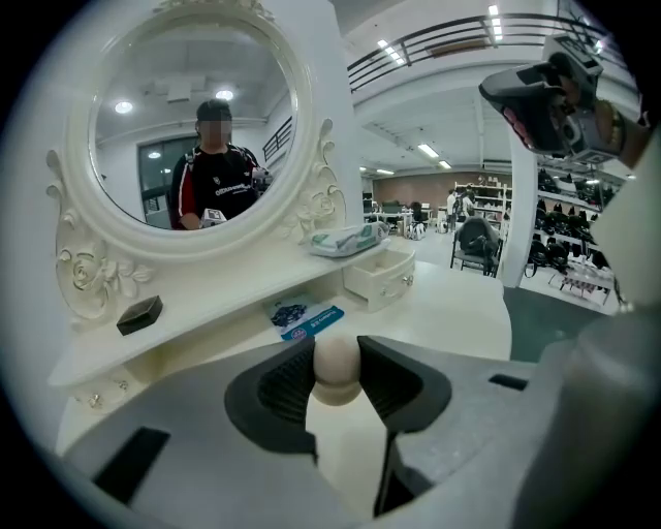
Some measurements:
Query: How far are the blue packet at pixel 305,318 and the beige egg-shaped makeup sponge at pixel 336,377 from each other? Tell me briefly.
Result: That's roughly 196 millimetres.
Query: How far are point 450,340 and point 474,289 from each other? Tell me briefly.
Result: That's roughly 183 millimetres.
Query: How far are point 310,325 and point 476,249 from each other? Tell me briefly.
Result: That's roughly 1643 millimetres.
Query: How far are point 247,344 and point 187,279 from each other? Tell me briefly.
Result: That's roughly 152 millimetres.
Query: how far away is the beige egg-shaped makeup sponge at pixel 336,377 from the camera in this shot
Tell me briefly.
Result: It's about 85 millimetres away.
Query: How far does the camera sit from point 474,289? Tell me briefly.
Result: Approximately 278 millimetres.
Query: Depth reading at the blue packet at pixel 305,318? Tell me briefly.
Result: 271 millimetres, roughly.
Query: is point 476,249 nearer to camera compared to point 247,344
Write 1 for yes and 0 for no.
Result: 0
